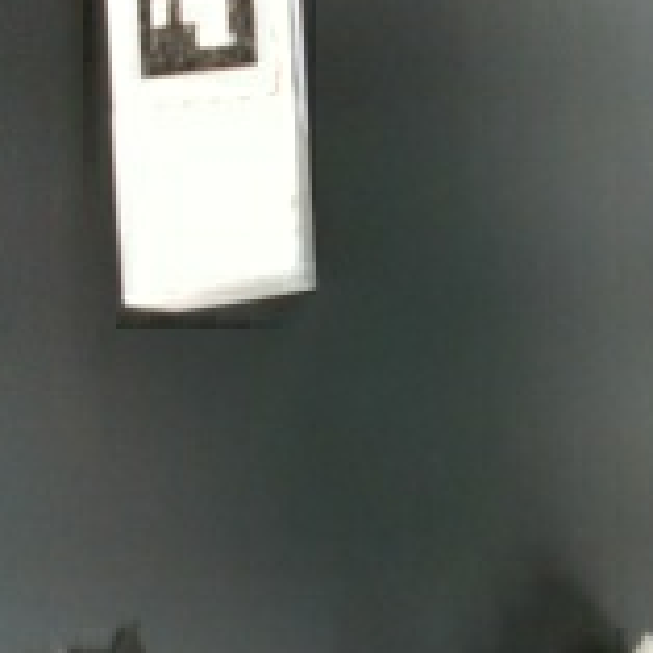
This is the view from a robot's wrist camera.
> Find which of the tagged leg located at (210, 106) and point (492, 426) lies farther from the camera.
point (492, 426)
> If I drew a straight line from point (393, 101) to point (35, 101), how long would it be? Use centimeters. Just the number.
7.5
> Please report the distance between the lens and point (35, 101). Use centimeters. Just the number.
14.5
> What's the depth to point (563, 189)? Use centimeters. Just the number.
13.8
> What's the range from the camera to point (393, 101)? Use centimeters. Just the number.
14.0
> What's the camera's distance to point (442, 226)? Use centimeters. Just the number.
14.0
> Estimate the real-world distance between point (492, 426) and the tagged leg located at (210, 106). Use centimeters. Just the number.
6.9
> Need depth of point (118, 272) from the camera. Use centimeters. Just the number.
14.4
